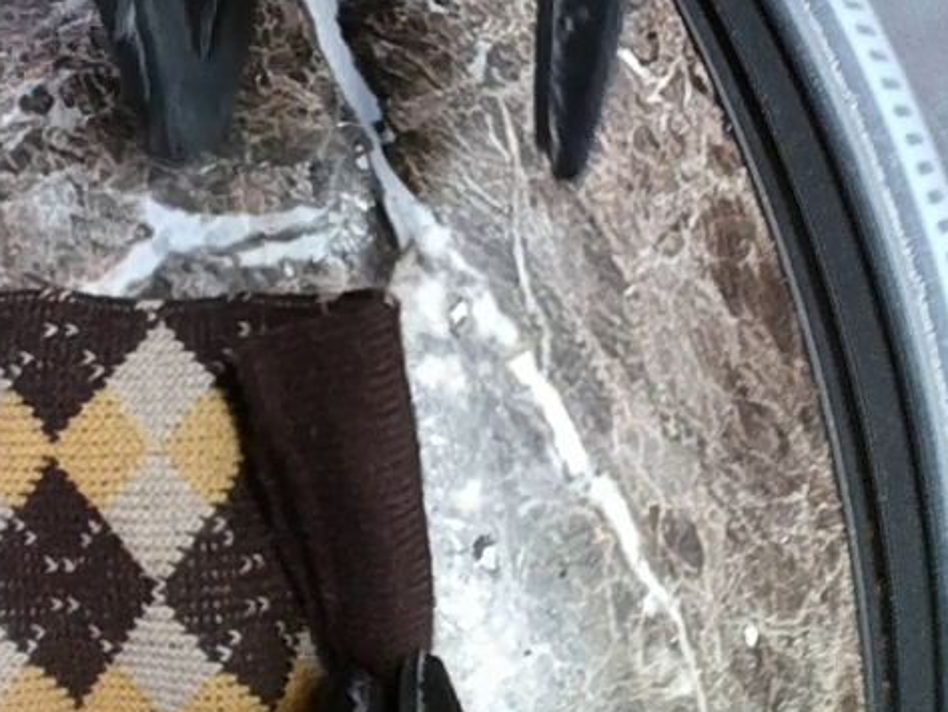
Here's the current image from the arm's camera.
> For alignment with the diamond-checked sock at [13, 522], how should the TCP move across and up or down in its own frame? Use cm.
5.2cm to the left and 2.9cm up.
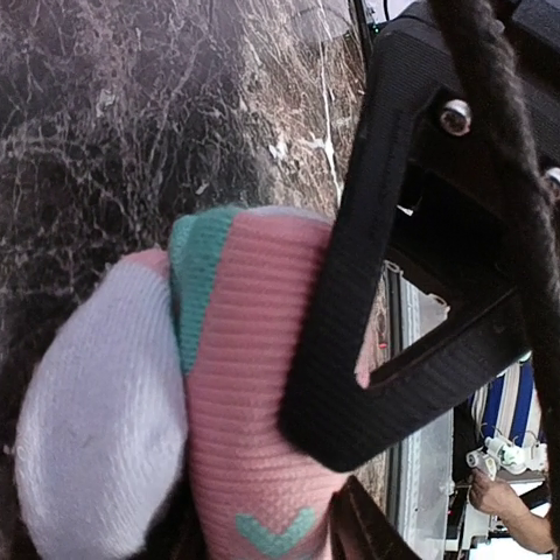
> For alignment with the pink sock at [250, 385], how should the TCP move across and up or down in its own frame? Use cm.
0.4cm to the left and 4.6cm up.
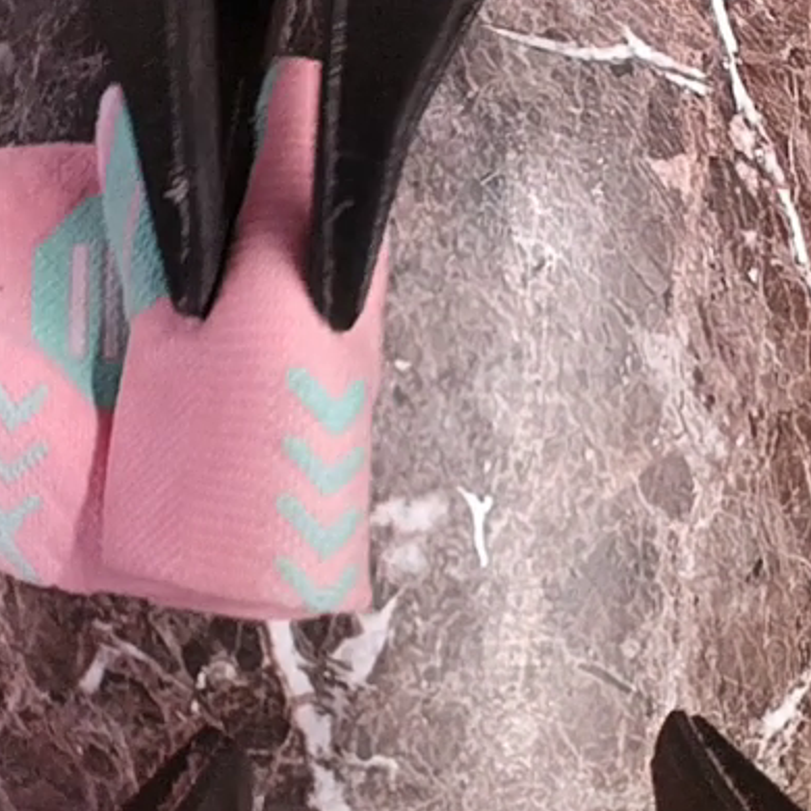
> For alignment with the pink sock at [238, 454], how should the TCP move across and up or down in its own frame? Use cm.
3.0cm to the left and 3.9cm up.
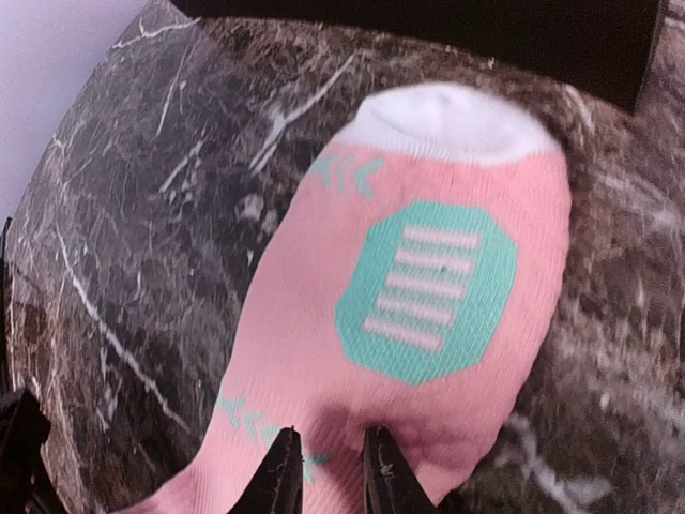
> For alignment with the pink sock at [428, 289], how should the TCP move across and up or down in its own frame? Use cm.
2.6cm to the right and 3.7cm up.
